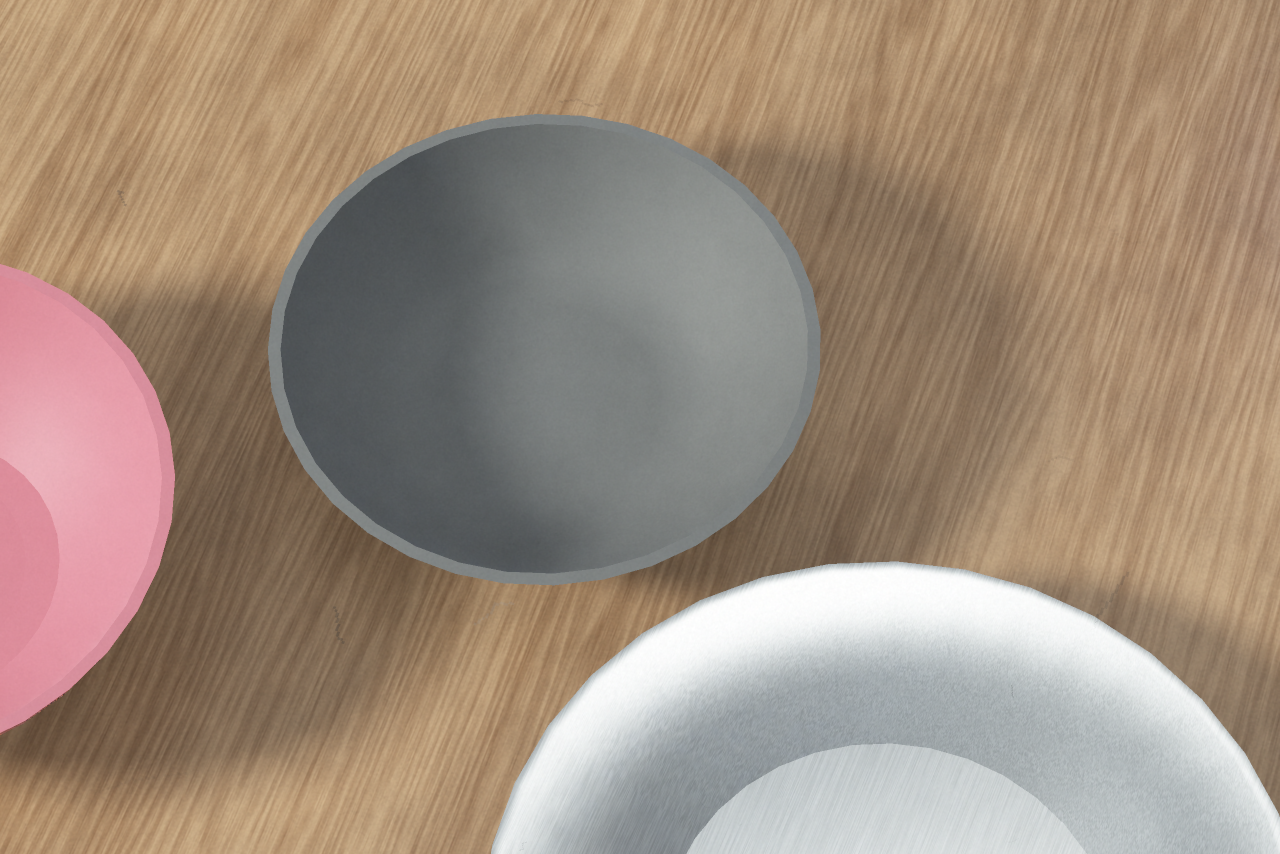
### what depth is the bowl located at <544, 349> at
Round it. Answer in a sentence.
The bowl located at <544, 349> is at a depth of 81 centimetres.

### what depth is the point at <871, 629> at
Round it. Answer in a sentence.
The point at <871, 629> is at a depth of 76 centimetres.

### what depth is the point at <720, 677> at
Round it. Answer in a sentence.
The point at <720, 677> is at a depth of 76 centimetres.

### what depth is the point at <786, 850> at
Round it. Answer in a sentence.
The point at <786, 850> is at a depth of 75 centimetres.

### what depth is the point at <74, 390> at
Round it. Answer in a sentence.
The point at <74, 390> is at a depth of 78 centimetres.

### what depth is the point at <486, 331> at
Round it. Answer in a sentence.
The point at <486, 331> is at a depth of 81 centimetres.

